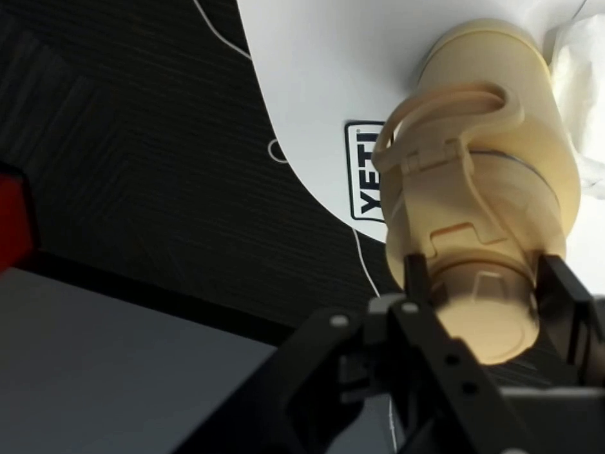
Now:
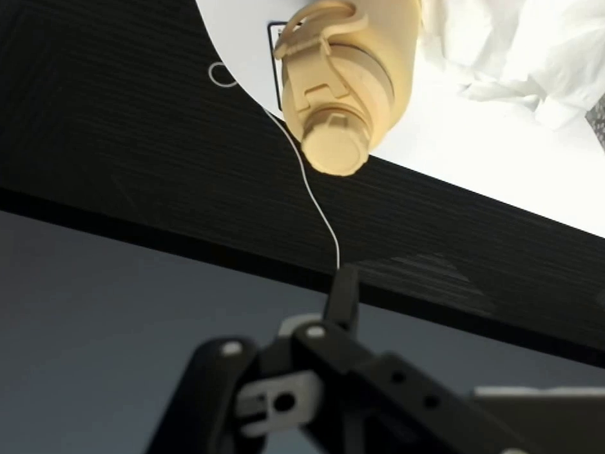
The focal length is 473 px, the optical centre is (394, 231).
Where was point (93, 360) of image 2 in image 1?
[129, 448]
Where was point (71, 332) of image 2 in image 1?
[110, 415]
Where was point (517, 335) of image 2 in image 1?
hidden
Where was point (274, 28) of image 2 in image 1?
[352, 128]
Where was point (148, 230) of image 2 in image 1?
[196, 303]
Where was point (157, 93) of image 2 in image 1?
[215, 168]
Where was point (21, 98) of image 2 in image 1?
[86, 173]
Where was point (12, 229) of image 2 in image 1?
[65, 300]
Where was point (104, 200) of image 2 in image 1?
[155, 272]
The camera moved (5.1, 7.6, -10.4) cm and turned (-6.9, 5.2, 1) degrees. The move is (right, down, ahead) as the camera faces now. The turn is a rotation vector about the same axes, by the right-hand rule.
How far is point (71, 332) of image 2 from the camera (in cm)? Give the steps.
In image 1: (110, 415)
Lens distortion: small
Without the rotation = (110, 415) rotated by (6.9, -5.2, -1) degrees = (64, 366)
Disparity in y = 366 - 332 = 34 px
Pixels from centre = 366 - 231 = 135 px
Depth = (focal length * move down - pixels from centre * move ahead) / disparity = (473 * 7.6 - 135 * (-10.4)) / 34 = (3594.8 - (-1404)) / 34 = 4998.8 / 34 = 147.0 cm
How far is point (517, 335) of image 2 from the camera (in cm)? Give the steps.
In image 1: hidden, so can't triangulate
Depth: about 193.2 cm
